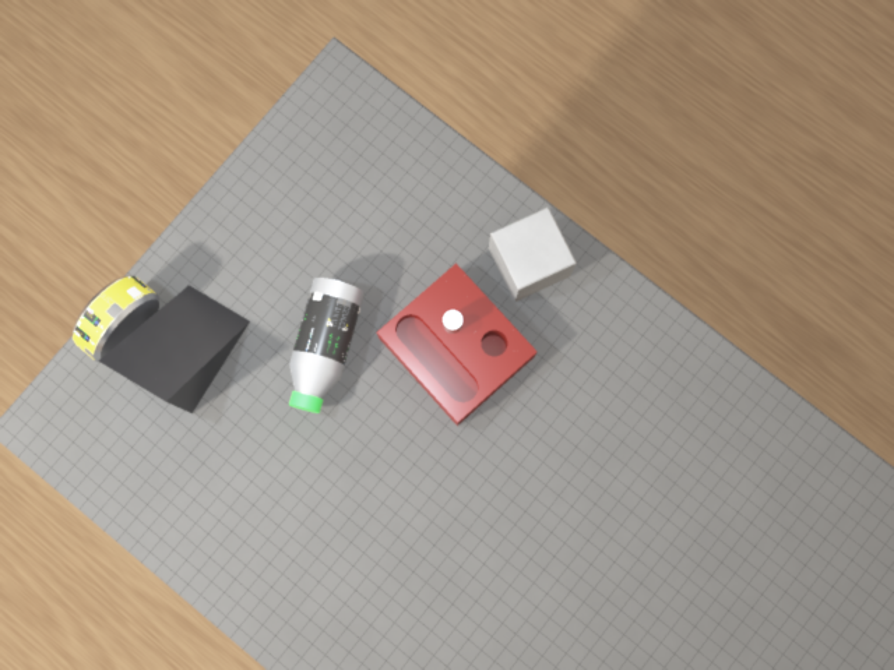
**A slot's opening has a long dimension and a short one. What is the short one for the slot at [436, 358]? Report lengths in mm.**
29

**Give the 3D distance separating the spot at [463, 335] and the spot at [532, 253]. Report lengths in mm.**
103

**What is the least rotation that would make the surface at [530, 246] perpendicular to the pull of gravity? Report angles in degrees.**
0

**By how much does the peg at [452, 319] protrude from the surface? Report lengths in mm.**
26

